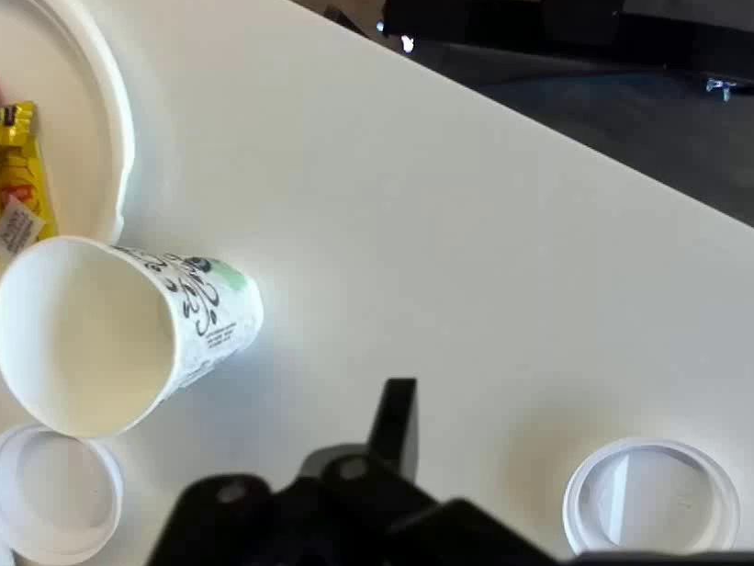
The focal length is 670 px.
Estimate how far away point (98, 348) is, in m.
0.33
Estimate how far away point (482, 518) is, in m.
0.10
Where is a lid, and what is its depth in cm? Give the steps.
Pixel: (650, 497)
Opposite edges: (563, 496), (737, 496)
Size in pixels = 737 - 563 = 174 px
Actual size ≈ 9.6 cm
Distance from the camera = focal length · actual size / size in pixels = 670 · 9.6 / 174 = 37.0 cm
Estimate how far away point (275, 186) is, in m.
0.39
